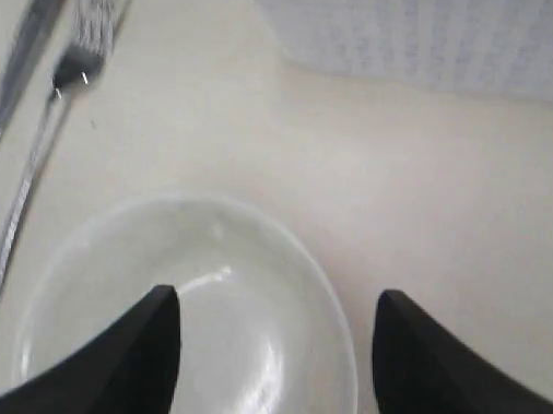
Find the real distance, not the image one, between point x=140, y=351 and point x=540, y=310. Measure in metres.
0.180
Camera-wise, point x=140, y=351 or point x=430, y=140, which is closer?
point x=140, y=351
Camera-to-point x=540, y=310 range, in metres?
0.217
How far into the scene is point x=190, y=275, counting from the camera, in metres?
0.245
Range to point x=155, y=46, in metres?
0.260
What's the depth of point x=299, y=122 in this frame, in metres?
0.241
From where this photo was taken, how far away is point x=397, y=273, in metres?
0.228
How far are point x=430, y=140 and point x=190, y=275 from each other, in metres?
0.121
